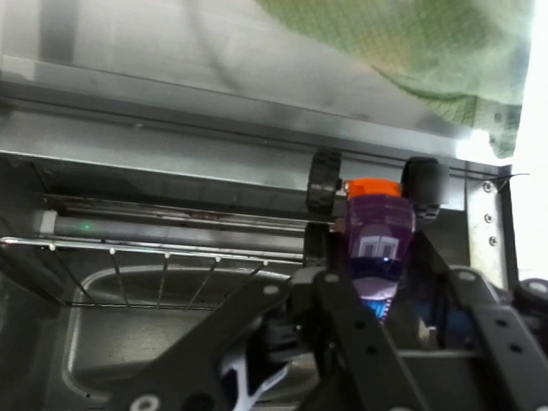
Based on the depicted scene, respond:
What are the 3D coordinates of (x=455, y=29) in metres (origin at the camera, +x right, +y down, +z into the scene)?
(0.051, -0.049, 0.114)

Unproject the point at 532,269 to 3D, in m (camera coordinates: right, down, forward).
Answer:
(0.156, 0.039, 0.244)

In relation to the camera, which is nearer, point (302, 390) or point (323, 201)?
point (323, 201)

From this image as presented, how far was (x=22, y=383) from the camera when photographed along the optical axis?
0.899 ft

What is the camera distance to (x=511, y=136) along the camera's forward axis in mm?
182

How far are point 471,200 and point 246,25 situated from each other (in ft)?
0.607

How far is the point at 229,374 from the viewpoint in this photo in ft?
0.300

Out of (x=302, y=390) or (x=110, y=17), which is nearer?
(x=110, y=17)

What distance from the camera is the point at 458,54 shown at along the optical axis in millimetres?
122

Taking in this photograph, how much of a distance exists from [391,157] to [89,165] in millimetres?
153

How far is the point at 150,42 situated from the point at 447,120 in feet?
0.400

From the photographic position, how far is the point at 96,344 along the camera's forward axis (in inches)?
14.64

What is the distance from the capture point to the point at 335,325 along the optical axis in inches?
3.79

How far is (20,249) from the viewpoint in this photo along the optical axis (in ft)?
0.761

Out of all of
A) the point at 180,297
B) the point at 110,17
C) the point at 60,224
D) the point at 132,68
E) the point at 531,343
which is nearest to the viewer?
the point at 531,343

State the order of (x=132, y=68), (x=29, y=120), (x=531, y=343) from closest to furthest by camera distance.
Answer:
(x=531, y=343)
(x=132, y=68)
(x=29, y=120)

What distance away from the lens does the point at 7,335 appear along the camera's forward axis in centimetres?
23.3

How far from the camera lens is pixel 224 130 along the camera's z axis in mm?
203

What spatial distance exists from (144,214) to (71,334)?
148mm

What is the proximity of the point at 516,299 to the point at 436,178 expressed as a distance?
5.6 centimetres

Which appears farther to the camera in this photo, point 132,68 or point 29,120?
point 29,120

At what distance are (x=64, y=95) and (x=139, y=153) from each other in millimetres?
40

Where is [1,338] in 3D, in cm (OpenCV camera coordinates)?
(-13.9, 6.8, 22.4)
